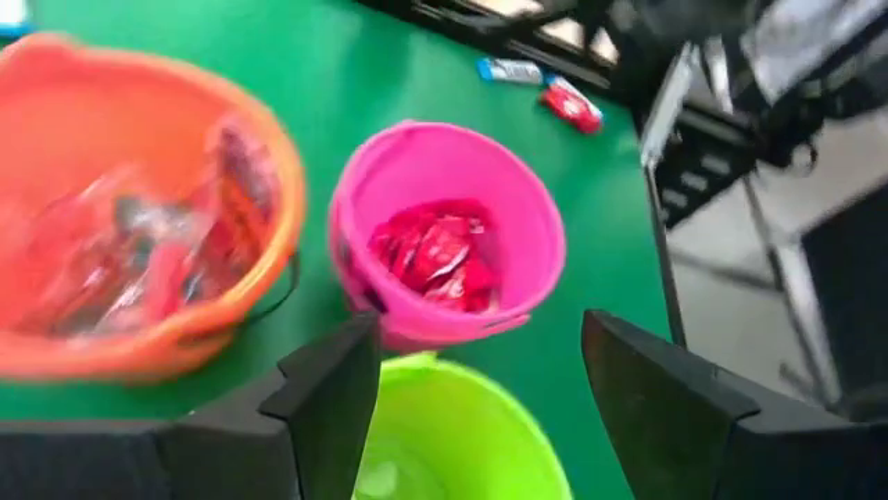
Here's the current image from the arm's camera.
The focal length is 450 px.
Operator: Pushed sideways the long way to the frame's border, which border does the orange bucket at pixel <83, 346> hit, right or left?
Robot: Right
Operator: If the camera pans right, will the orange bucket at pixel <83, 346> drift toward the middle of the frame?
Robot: No
